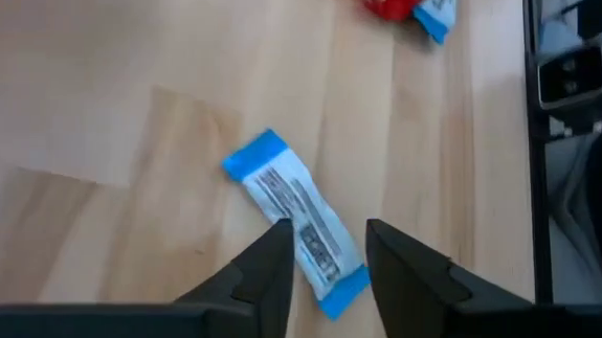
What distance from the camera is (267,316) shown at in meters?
0.064

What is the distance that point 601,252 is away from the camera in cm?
54.1

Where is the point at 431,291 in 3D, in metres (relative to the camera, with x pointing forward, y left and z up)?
(0.063, -0.025, -0.023)

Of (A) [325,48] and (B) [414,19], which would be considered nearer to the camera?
(A) [325,48]

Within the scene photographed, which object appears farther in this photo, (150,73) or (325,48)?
(325,48)

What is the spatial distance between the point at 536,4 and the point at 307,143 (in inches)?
11.44

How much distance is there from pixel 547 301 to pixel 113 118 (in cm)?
30.5

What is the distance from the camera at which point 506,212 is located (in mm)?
245

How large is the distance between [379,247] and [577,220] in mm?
681

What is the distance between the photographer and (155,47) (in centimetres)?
16.0

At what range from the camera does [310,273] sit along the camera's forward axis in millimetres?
163

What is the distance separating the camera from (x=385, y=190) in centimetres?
20.2

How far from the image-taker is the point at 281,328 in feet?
0.266

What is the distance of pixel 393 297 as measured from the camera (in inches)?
3.24

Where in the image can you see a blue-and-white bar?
[297, 233]

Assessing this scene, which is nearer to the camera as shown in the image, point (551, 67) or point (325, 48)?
point (325, 48)

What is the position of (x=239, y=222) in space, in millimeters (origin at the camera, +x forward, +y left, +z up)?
(162, 30, -26)

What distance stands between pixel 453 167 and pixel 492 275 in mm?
78
